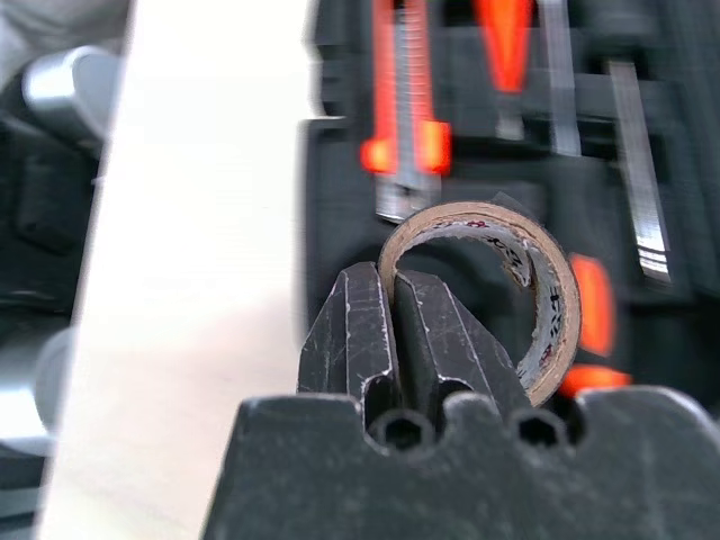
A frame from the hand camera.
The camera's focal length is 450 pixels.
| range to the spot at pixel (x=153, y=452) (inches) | 6.4 |
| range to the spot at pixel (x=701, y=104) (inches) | 6.3 |
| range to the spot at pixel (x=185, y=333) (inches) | 6.9 |
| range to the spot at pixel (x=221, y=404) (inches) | 6.5 |
